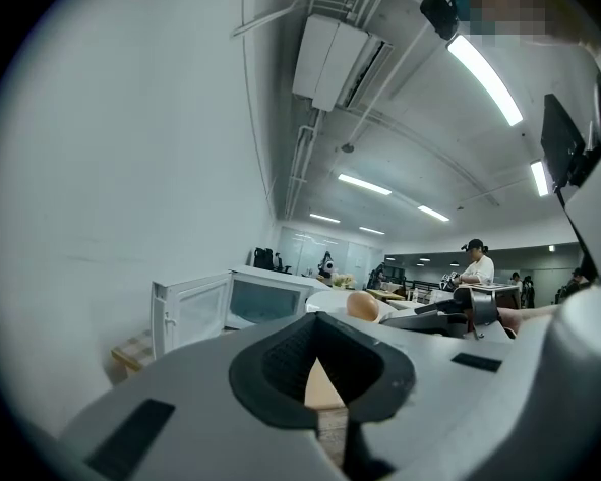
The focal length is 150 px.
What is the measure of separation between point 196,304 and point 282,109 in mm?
2602

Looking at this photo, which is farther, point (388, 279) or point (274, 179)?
point (388, 279)

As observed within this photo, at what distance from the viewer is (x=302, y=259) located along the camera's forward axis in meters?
5.840

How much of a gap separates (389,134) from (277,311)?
10.942 feet

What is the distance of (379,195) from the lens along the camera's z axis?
14.491ft

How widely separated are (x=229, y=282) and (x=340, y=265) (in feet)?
18.276

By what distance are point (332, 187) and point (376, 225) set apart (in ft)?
9.274

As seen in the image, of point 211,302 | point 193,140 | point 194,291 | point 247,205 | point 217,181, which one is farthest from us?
point 247,205

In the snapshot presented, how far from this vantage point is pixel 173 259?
643 mm

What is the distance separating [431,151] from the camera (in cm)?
192.5

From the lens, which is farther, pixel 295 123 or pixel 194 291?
pixel 295 123

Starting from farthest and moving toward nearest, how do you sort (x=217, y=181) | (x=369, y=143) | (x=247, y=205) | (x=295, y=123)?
1. (x=369, y=143)
2. (x=295, y=123)
3. (x=247, y=205)
4. (x=217, y=181)

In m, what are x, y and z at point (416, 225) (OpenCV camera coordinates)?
(4.617, -0.620, 5.149)

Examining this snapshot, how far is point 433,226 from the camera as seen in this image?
4730mm

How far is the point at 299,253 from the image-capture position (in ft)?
19.237

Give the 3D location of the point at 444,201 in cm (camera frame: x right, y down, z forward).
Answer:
(433.8, -119.0, 343.4)

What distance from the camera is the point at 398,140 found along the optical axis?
2321 mm

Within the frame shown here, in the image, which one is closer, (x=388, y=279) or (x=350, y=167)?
(x=350, y=167)

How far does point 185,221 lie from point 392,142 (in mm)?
3480

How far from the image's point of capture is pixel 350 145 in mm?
1981

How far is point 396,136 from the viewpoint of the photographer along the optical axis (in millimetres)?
2249

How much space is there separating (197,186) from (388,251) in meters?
6.408

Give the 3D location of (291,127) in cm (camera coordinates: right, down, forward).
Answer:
(-19.5, -203.4, 240.1)
